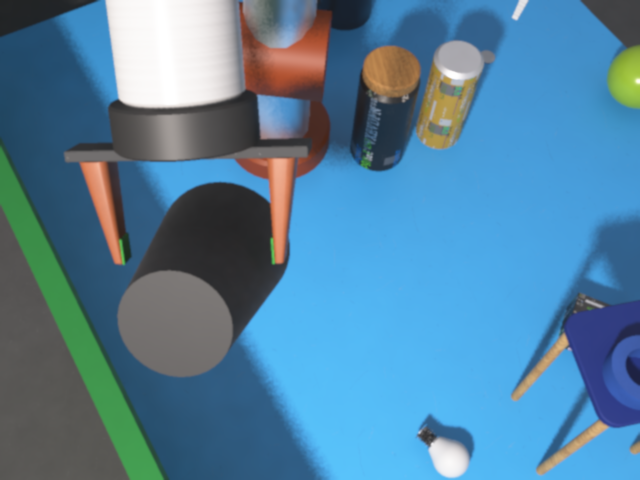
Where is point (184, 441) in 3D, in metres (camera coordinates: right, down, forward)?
(-0.130, 0.193, 0.753)

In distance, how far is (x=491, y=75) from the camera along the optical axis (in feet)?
3.241

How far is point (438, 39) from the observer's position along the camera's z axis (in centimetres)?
101.3

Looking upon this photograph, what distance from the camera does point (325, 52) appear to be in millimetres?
748

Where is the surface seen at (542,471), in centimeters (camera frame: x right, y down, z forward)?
(21.0, 21.9, 74.2)

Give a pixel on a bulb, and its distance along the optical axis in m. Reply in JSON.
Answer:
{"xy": [445, 453], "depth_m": 0.726}

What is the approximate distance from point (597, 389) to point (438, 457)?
0.191 meters

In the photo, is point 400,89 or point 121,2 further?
point 400,89

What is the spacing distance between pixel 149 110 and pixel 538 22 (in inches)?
30.83

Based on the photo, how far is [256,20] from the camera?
73.3 cm

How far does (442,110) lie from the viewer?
2.830 feet

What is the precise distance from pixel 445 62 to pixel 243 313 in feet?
1.635

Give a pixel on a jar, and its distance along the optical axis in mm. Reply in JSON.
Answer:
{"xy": [384, 107], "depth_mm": 801}

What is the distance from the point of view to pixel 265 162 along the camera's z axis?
0.870 meters

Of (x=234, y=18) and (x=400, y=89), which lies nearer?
(x=234, y=18)

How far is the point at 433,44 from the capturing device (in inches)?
39.70

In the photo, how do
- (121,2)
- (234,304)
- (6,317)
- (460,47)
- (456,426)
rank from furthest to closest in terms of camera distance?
1. (6,317)
2. (460,47)
3. (456,426)
4. (234,304)
5. (121,2)

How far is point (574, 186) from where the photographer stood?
0.914 metres

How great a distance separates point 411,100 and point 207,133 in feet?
1.497
